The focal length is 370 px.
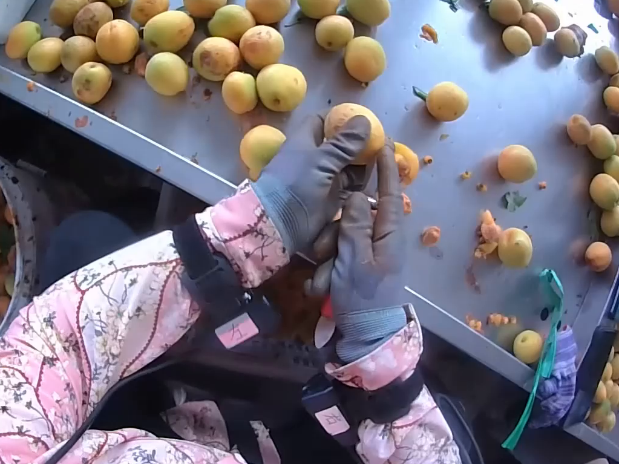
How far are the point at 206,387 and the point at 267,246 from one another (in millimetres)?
655

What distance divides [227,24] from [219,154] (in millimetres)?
145

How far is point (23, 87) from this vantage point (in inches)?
11.32

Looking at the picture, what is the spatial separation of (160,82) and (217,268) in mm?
211

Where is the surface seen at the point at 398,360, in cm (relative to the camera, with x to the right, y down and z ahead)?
(6.8, 9.5, 26.2)

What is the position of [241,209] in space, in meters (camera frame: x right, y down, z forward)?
(-0.047, -0.016, 0.256)

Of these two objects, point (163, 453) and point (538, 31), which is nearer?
point (163, 453)

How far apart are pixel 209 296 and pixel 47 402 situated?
13.8 centimetres

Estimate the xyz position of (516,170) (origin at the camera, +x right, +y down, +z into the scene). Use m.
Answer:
(0.254, -0.079, 0.401)

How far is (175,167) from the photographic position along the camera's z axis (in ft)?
1.049

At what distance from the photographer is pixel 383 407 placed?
0.271 metres

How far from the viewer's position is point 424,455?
0.267 m

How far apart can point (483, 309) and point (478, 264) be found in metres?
0.061

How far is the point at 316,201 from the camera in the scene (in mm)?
275

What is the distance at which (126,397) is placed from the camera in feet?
0.979

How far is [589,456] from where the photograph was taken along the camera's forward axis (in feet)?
1.572

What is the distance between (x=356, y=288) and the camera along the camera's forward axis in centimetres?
26.6

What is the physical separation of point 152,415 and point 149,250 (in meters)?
0.223

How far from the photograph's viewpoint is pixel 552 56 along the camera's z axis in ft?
1.494
